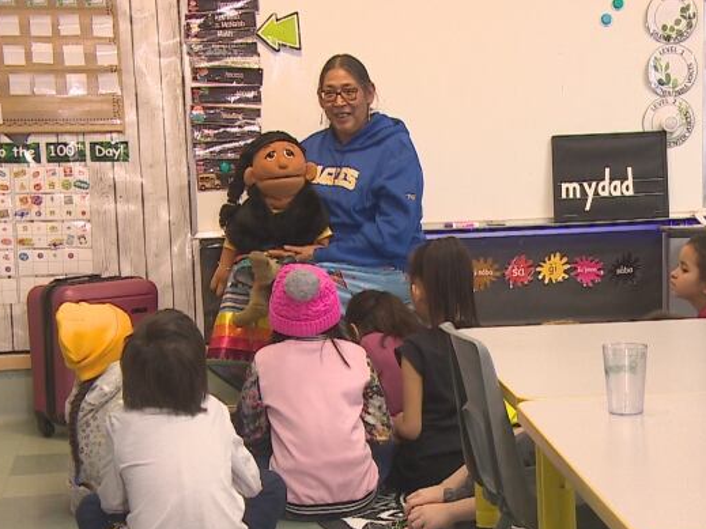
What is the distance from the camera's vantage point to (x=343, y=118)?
3791mm

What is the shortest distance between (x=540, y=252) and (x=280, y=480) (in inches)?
77.3

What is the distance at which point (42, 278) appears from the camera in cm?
418

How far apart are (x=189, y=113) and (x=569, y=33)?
1559 millimetres

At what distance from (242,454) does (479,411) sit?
69cm

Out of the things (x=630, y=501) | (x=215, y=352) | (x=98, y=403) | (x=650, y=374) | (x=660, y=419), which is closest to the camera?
(x=630, y=501)

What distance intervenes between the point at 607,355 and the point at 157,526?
114 centimetres

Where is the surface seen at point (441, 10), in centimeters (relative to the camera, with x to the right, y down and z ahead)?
(35, -102, 412)

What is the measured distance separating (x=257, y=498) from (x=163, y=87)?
2.10 meters

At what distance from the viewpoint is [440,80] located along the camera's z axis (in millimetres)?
4141

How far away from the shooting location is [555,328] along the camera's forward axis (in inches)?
98.1

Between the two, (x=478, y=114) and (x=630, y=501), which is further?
(x=478, y=114)

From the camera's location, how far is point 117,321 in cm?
298

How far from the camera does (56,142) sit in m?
4.10

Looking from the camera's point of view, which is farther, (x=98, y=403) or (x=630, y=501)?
(x=98, y=403)

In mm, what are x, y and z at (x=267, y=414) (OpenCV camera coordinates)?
(-238, 416, 2882)

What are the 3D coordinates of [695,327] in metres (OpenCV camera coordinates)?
(0.82, 0.15, 2.43)

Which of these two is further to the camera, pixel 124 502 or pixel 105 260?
pixel 105 260

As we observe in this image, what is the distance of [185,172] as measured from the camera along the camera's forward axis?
4131mm

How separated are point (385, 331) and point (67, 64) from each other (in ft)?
5.73

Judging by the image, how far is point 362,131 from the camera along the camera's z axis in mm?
3838

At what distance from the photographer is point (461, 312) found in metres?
2.80

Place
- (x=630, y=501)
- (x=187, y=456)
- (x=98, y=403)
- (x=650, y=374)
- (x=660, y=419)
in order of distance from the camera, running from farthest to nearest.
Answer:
(x=98, y=403) → (x=187, y=456) → (x=650, y=374) → (x=660, y=419) → (x=630, y=501)
